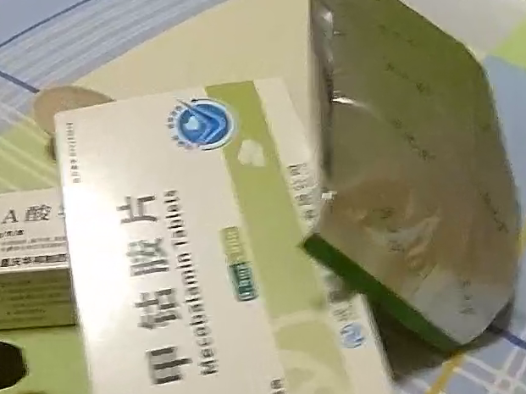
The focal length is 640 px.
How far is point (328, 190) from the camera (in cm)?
15.2
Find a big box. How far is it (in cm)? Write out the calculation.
Position in the image: (240, 307)
Edge pixels: (81, 334), (327, 281)
Size in the image = sqrt((327 - 81)^2 + (334 - 281)^2) = 252 px
Real size: about 6.1 cm
Depth = focal length * real size / size in the image = 640 * 6.1 / 252 = 15.5 cm
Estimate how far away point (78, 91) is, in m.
0.26
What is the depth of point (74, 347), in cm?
19.1
